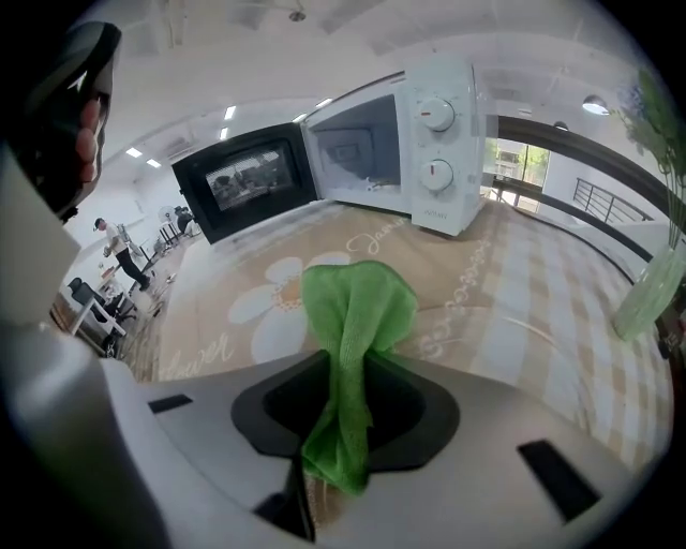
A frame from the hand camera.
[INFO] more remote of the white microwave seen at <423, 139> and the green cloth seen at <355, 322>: white microwave
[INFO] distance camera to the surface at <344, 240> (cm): 27
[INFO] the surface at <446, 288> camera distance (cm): 16
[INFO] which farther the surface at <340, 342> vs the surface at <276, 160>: surface at <276, 160>
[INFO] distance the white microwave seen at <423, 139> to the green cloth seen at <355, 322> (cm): 23
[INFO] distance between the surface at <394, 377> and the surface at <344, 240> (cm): 23
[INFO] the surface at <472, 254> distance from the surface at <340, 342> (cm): 22
